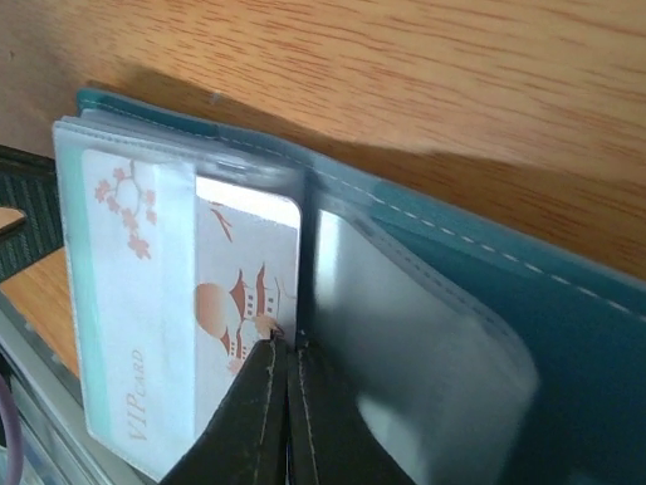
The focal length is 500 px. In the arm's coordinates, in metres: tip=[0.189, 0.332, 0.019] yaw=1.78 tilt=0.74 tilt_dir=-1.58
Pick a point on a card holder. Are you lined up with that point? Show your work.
Card holder: at (605, 334)
Where the gripper would land if lowered vertically: (313, 346)
Error right in the image ≈ 0.047 m
Error up in the image ≈ 0.024 m
Image right, in the arm's axes = (cos(yaw), sin(yaw)) = (cos(1.78), sin(1.78)) = (-0.208, 0.978)
Image up, in the arm's axes = (-sin(yaw), cos(yaw)) = (-0.978, -0.208)
Move = error right × image right + error up × image up = 0.047 × (-0.208, 0.978) + 0.024 × (-0.978, -0.208) = (-0.033, 0.041) m
Goal = tip + move = (0.189, 0.332) + (-0.033, 0.041) = (0.156, 0.373) m
Length of the move = √((-0.033)² + 0.041²) = 0.053 m
Lined up (within 0.02 m)? 0.053 ≥ 0.02, so no
